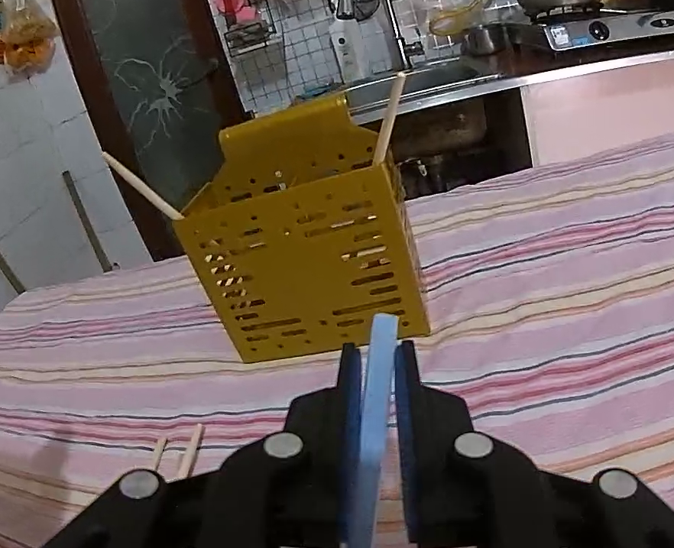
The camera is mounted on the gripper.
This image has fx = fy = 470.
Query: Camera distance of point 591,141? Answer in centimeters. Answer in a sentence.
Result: Seen from the camera, point 591,141 lies at a depth of 102.8cm.
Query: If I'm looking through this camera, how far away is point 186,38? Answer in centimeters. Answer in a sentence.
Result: Point 186,38 sits 147.0cm from the camera.
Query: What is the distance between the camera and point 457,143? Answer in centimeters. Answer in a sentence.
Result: Relative to the camera, point 457,143 sits at a depth of 111.7cm.
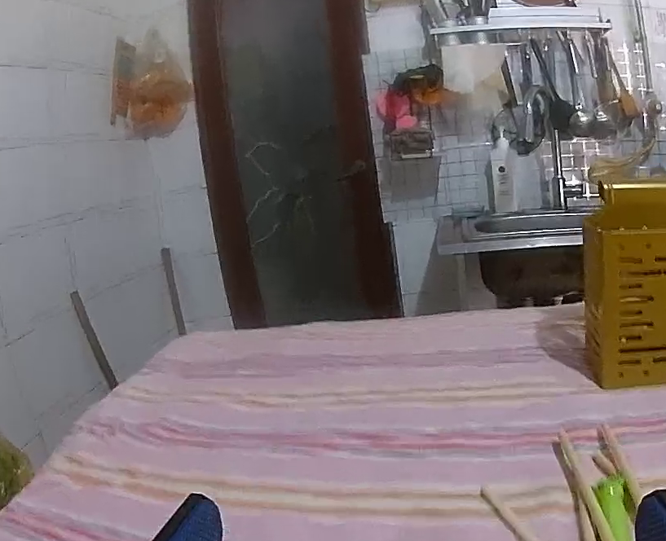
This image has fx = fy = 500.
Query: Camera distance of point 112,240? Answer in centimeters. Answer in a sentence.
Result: Seen from the camera, point 112,240 lies at a depth of 162.6cm.
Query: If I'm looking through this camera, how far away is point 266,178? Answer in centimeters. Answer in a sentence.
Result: Point 266,178 sits 180.9cm from the camera.
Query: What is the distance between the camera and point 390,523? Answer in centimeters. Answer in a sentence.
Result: Relative to the camera, point 390,523 sits at a depth of 25.0cm.
